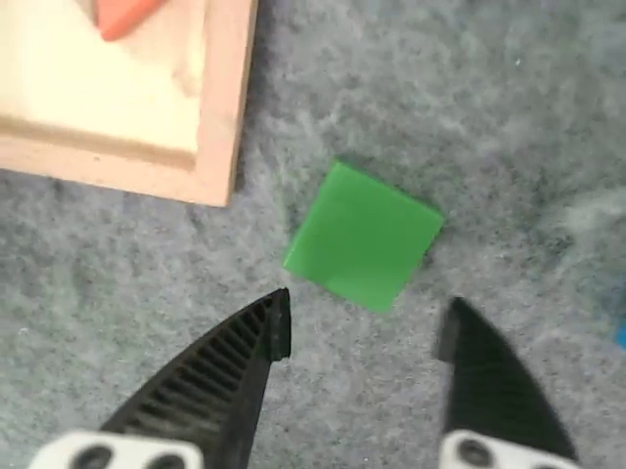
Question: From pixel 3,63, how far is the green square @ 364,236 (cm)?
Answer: 10.6 centimetres

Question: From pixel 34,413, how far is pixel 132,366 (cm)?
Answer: 4.7 centimetres

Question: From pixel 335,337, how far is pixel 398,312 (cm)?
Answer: 2.3 centimetres

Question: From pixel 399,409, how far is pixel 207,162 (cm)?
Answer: 11.2 centimetres

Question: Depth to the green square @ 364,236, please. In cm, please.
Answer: 12.7 centimetres

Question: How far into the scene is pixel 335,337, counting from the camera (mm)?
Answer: 151 millimetres

